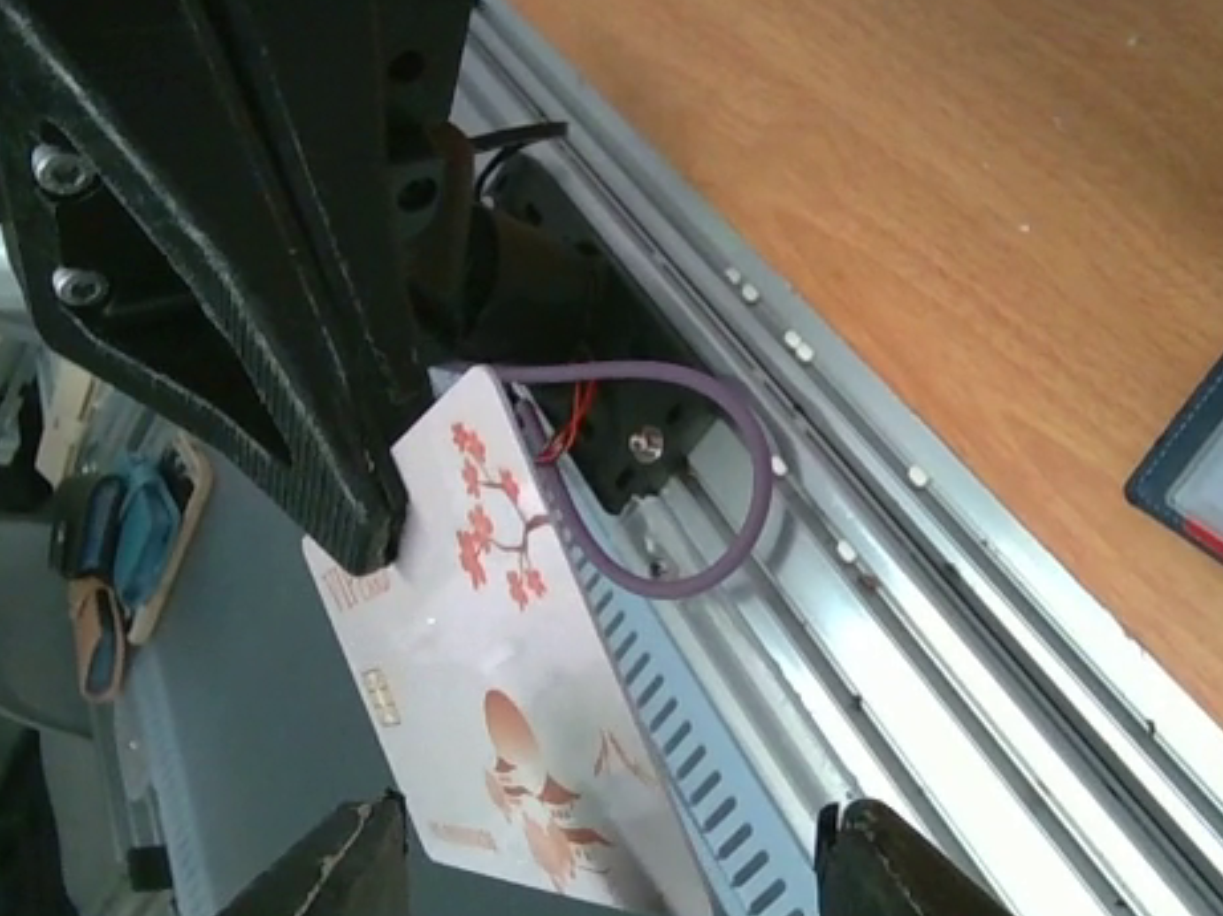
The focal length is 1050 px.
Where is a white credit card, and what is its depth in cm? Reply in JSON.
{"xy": [526, 773], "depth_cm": 11.5}
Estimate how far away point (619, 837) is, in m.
0.10
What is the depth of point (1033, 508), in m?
0.31
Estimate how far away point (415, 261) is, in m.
0.36
